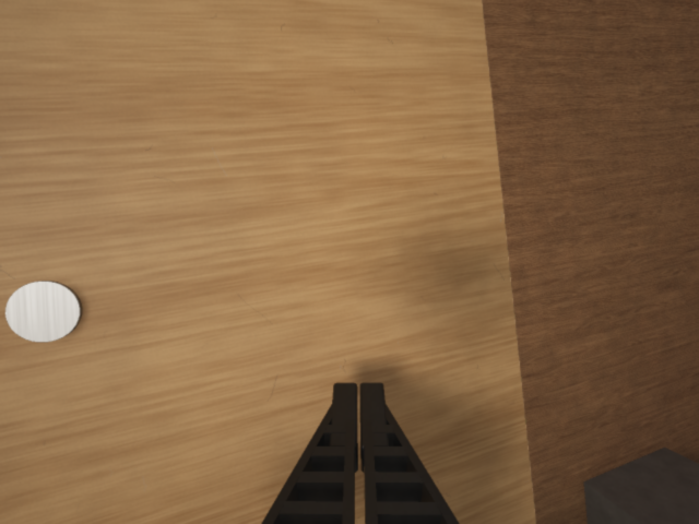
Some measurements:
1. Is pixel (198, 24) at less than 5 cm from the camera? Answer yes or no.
No.
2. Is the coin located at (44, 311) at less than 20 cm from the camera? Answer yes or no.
Yes.
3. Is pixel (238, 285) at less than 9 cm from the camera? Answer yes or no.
No.
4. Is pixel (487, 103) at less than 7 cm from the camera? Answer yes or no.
No.
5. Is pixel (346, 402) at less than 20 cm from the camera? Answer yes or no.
Yes.
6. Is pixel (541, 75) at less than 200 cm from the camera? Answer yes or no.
Yes.
